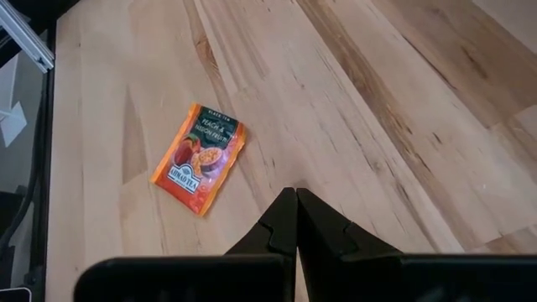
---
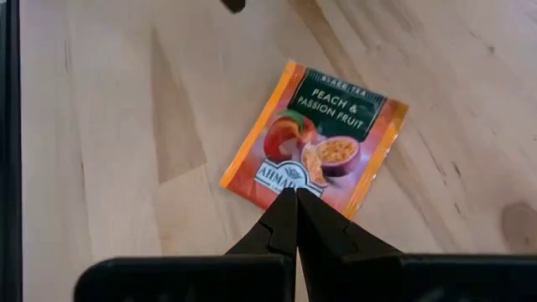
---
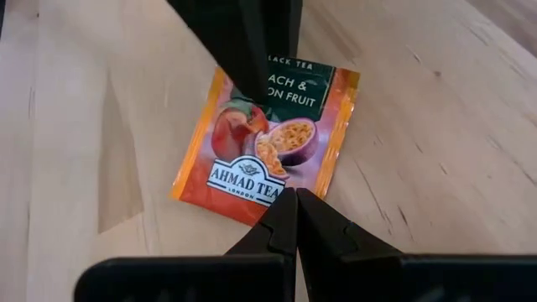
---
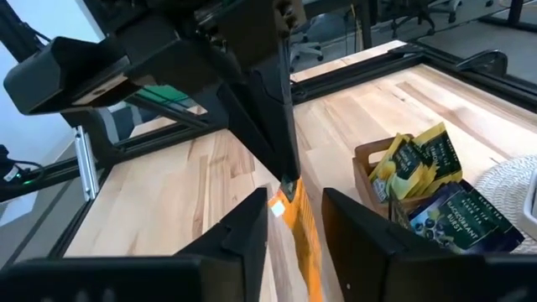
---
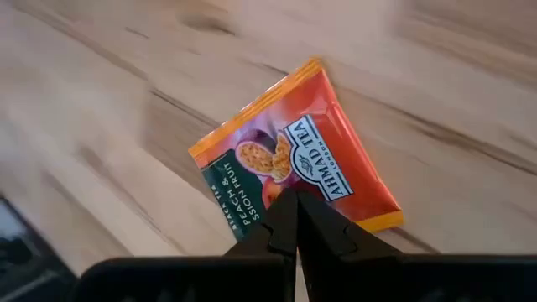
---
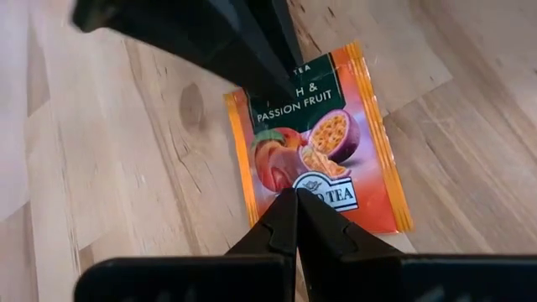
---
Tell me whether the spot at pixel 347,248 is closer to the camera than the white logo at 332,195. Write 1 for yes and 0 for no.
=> 1
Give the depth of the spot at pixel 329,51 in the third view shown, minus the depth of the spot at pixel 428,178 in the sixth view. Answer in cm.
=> 3.8 cm
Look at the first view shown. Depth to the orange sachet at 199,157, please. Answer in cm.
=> approximately 21.3 cm
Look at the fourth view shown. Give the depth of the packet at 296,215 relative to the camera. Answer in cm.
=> approximately 11.1 cm
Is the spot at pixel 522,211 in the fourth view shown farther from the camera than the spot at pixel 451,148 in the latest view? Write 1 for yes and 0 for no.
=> 1
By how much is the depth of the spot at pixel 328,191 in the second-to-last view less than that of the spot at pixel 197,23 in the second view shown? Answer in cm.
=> 7.8 cm
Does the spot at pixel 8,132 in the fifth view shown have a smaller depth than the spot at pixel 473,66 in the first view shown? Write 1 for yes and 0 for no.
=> 0
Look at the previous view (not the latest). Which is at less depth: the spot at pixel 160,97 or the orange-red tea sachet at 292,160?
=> the orange-red tea sachet at 292,160
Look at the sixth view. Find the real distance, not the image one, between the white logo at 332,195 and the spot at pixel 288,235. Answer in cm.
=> approximately 4.3 cm
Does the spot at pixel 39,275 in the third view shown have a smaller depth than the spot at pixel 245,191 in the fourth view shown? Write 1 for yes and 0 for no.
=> 1
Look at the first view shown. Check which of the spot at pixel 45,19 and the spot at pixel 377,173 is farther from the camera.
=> the spot at pixel 45,19
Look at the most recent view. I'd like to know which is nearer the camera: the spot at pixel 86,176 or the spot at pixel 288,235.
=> the spot at pixel 288,235
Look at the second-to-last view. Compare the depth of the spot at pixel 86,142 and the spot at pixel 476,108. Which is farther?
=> the spot at pixel 86,142
